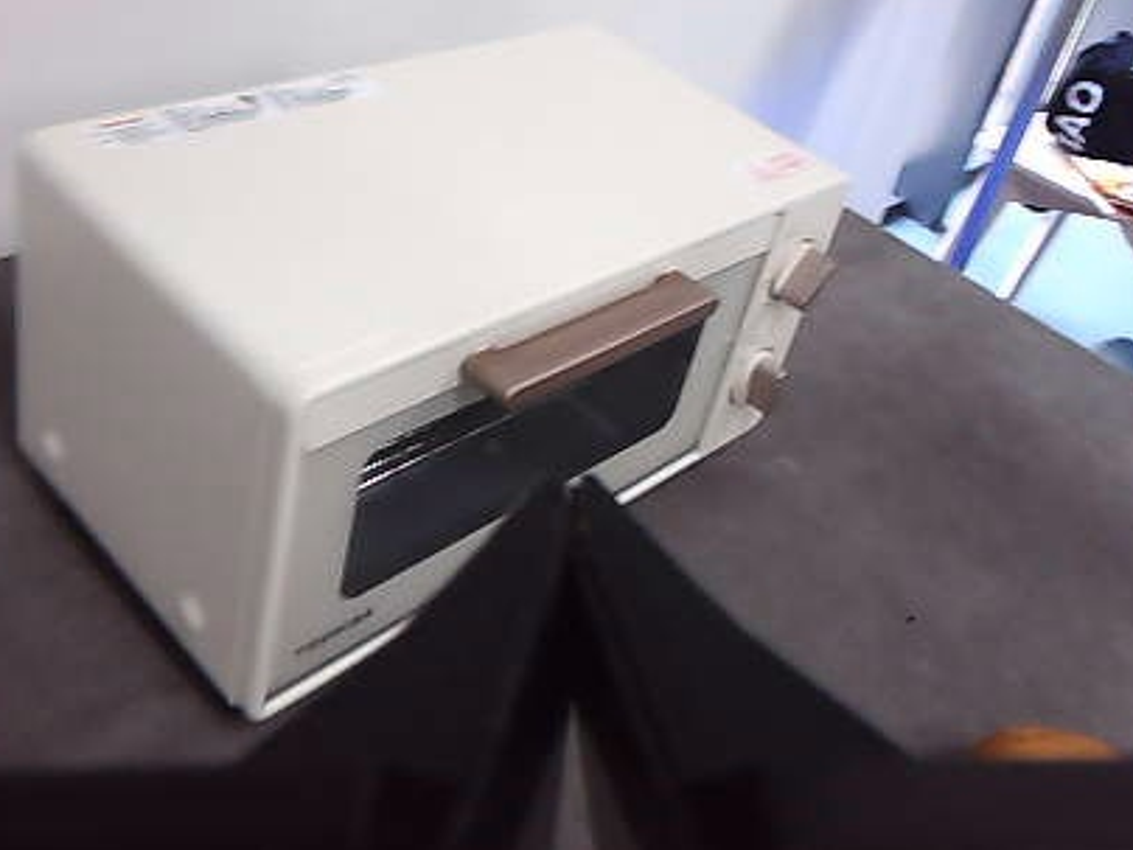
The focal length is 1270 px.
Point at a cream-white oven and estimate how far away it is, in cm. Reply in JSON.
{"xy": [337, 309], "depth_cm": 48.4}
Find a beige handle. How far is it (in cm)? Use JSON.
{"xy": [525, 371], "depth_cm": 50.1}
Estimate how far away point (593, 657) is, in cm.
10.5
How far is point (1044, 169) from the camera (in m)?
2.02
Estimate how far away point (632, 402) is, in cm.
64.1
